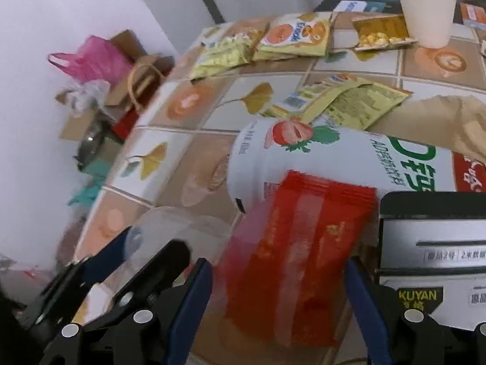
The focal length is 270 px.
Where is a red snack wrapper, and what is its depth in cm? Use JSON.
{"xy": [280, 297], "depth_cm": 11.4}
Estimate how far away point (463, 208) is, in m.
0.100
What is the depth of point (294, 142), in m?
0.134
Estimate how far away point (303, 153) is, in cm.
13.1
